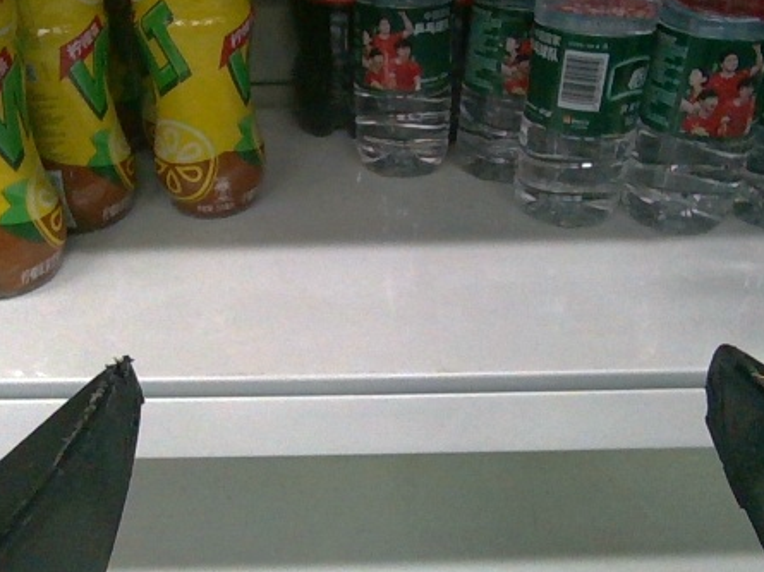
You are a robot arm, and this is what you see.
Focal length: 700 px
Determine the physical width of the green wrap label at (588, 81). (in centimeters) Approximately 5.9 cm.
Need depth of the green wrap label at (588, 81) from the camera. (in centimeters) Somewhere near 36.2 cm.
